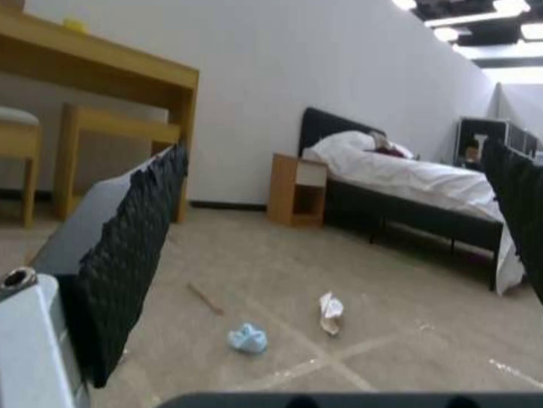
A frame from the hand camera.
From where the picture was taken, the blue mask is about 1.073 m away.
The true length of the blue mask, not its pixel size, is 0.119 m.
